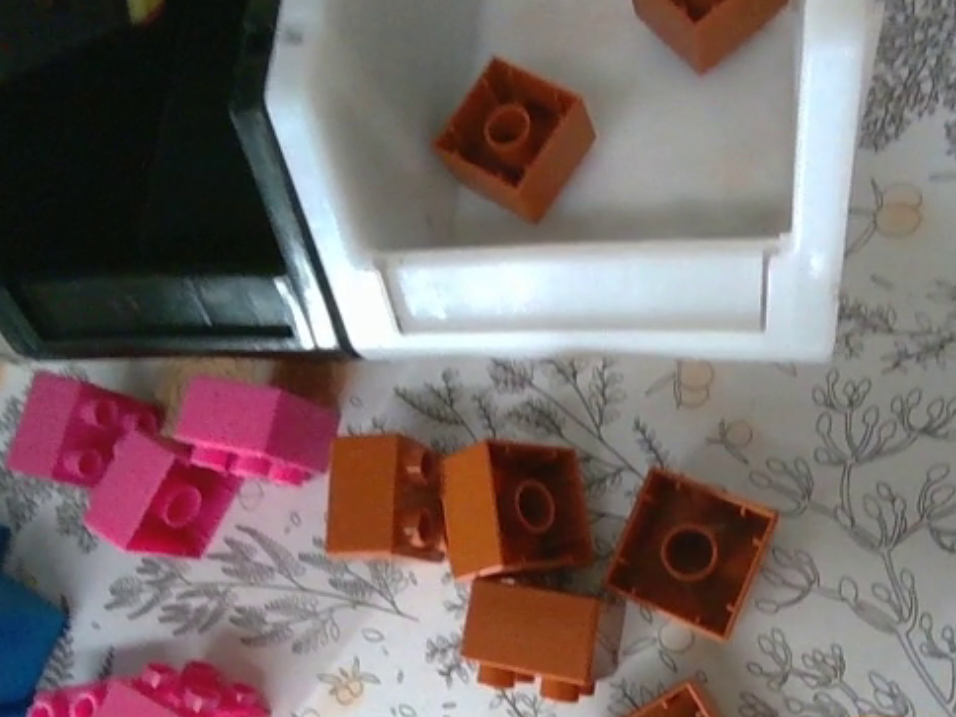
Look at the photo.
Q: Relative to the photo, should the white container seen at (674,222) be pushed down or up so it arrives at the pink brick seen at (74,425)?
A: Down
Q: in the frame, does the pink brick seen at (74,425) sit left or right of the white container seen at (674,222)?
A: Left
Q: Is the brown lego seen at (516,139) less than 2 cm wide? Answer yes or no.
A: No
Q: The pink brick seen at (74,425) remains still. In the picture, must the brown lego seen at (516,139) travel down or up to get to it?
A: Down
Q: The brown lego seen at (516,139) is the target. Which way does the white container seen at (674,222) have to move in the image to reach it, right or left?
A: Left
